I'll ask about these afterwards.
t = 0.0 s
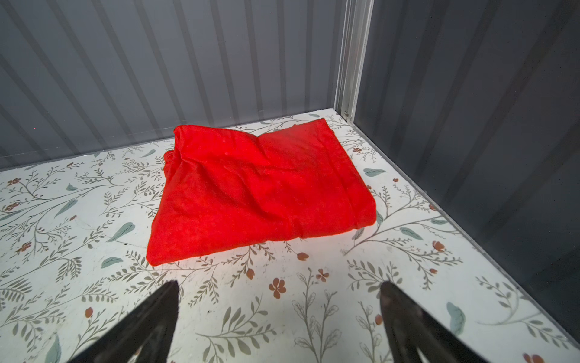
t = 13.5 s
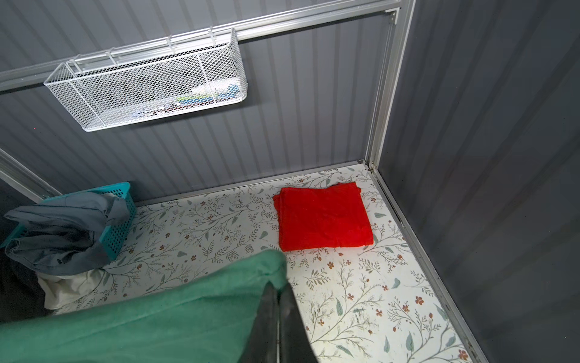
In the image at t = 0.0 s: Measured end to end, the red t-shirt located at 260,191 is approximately 23.8 cm.
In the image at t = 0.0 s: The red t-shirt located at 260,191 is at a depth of 23.8 cm.
